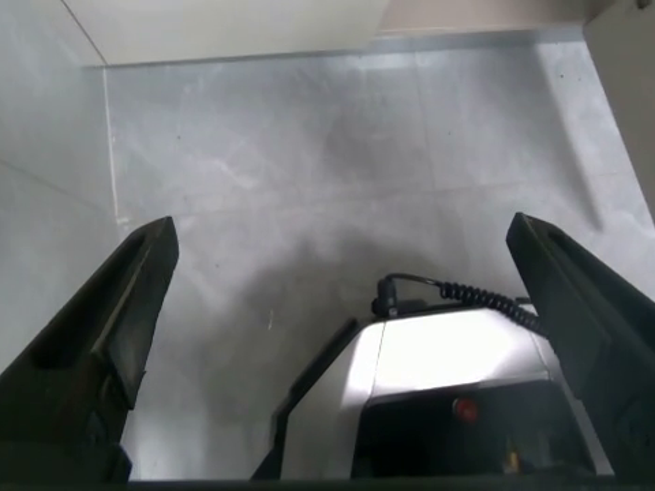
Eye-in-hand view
Tell me if pixel 273,102 is farther away than pixel 23,111.
yes
Tell me if pixel 188,326 is farther away than pixel 603,228.
no
Tell me how far into the scene pixel 304,128 sits, measured from the camera. In cm, please.
78.4 cm
What is the Euclidean distance between pixel 273,102 and pixel 304,128 (cm)?
7.0 cm
does pixel 373,292 sit further than 40 cm away from the lens
yes
Pixel 360,191 is how far from the camera (cm)?
79.4 cm
